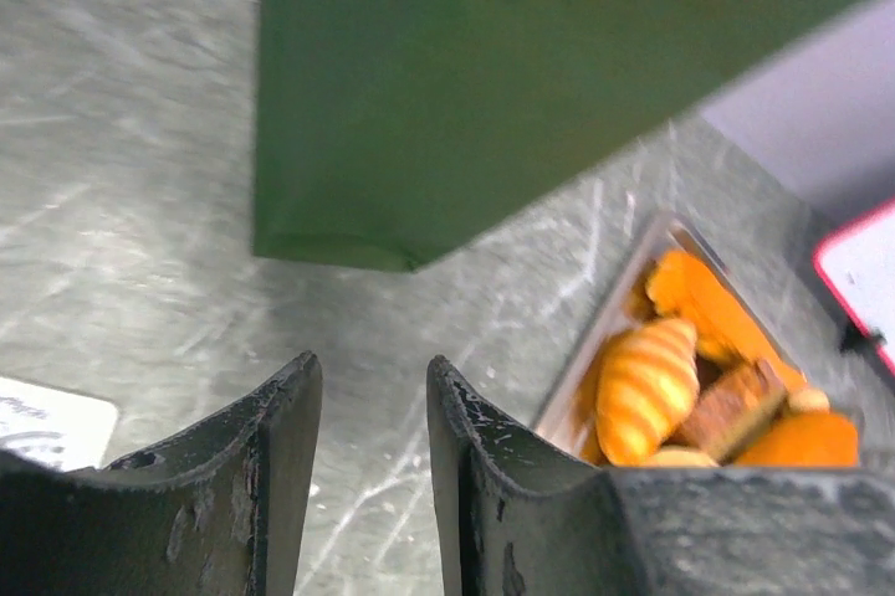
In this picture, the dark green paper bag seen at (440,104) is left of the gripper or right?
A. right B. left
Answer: A
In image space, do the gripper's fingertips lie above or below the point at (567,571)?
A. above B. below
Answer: A
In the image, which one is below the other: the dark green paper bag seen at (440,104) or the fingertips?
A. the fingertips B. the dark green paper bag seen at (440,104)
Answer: A
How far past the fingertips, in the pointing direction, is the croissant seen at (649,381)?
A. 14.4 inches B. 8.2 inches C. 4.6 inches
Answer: C
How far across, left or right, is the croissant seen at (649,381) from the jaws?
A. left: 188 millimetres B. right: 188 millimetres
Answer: B
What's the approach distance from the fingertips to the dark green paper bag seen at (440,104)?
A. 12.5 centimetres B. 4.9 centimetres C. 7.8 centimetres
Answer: C
